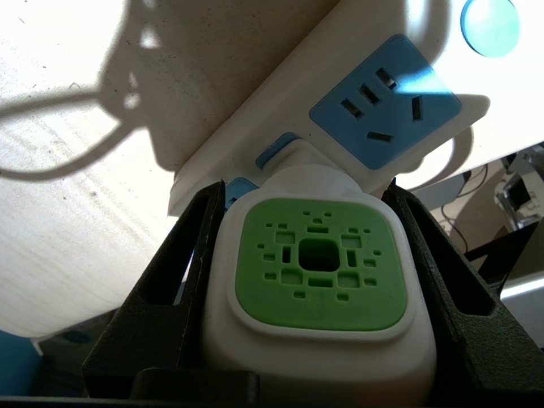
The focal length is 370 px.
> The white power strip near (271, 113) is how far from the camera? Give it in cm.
Maybe 13.0 cm.
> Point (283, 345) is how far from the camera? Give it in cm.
Maybe 6.8 cm.
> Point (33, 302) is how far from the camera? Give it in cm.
Maybe 24.9 cm.
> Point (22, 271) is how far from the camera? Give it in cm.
Maybe 22.4 cm.
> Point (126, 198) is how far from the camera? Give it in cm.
Maybe 18.3 cm.
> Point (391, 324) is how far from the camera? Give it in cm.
Maybe 7.0 cm.
